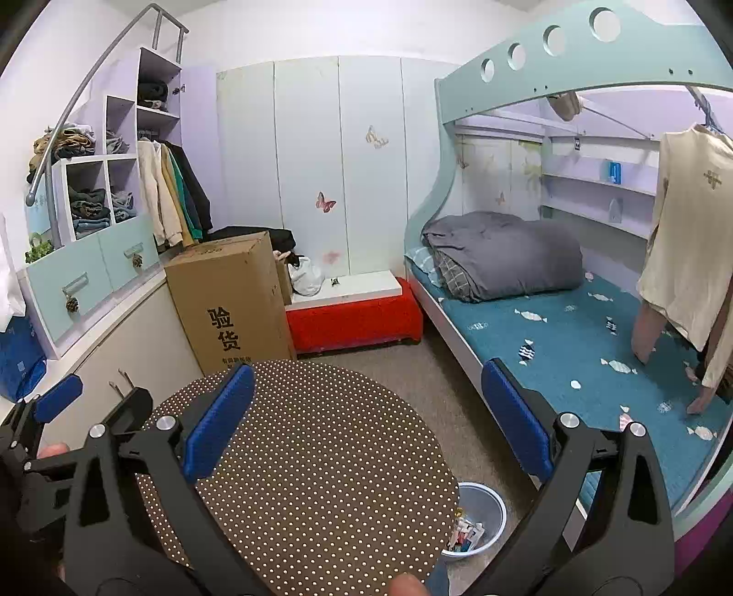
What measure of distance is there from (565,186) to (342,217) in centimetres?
162.7

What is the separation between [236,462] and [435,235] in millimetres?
1569

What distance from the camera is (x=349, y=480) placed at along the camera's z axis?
32.1 centimetres

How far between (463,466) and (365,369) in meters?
0.81

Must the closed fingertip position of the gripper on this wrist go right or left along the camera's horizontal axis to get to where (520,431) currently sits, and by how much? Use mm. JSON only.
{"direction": "right", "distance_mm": 50}

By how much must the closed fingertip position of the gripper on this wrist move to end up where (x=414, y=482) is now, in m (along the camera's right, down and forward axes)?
(0.062, 0.234, 0.180)

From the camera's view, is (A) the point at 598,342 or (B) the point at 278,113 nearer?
(A) the point at 598,342

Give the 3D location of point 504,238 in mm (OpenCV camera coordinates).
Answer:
(730, -239, 1373)

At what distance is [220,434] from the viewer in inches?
2.95

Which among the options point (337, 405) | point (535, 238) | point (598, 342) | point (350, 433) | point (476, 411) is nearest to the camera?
point (350, 433)

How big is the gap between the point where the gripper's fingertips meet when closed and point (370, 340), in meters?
1.59

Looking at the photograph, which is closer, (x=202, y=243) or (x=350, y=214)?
(x=202, y=243)

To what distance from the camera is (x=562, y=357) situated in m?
0.86

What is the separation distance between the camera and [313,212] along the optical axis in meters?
1.72

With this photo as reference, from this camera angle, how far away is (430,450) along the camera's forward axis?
35.5cm

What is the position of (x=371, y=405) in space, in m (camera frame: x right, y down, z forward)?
(0.007, 0.212, 0.459)

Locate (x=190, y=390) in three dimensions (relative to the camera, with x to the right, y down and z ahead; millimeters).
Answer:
(-381, 232, 489)

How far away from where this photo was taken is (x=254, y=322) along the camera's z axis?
1157mm

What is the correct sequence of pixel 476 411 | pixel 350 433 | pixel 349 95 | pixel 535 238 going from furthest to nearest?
pixel 349 95 > pixel 535 238 > pixel 476 411 > pixel 350 433

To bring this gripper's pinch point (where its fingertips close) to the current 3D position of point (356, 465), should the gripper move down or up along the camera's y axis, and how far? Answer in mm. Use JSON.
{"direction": "down", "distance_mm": 227}

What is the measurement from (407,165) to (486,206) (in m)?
0.65

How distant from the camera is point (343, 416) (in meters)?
0.44

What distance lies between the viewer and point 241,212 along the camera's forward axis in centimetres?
163.9

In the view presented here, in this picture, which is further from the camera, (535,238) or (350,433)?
(535,238)

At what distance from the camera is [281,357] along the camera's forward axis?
4.191 feet

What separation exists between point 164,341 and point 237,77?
1590mm

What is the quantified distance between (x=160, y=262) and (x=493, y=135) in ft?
7.13
